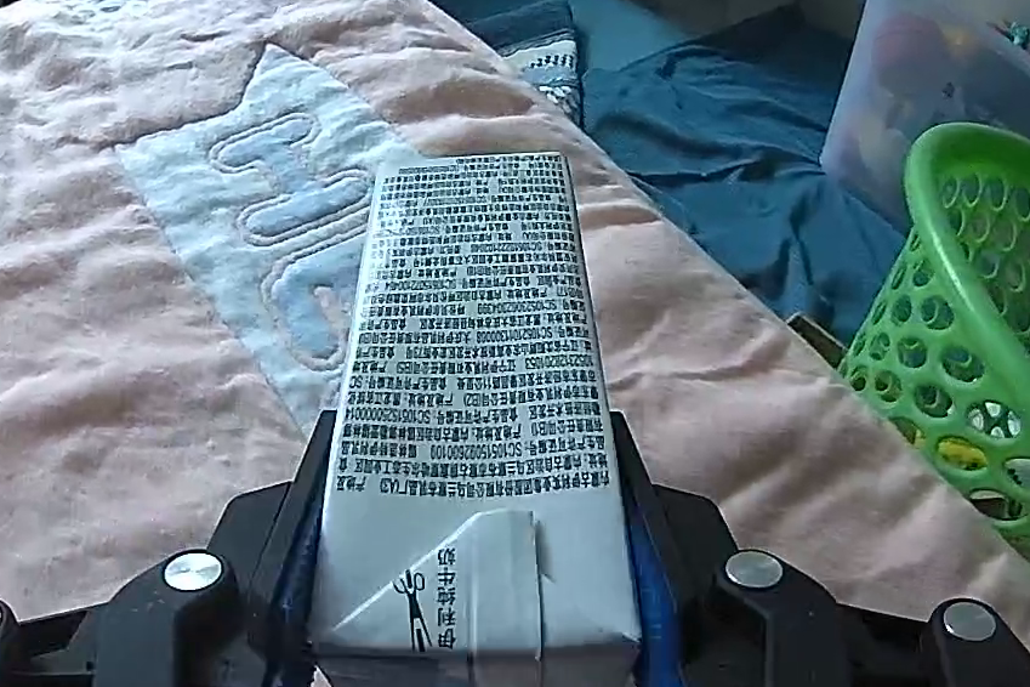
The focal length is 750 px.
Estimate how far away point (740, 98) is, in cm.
80.3
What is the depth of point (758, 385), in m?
0.20
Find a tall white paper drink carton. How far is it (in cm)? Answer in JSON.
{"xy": [474, 391], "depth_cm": 10.8}
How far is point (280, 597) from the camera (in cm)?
7.6
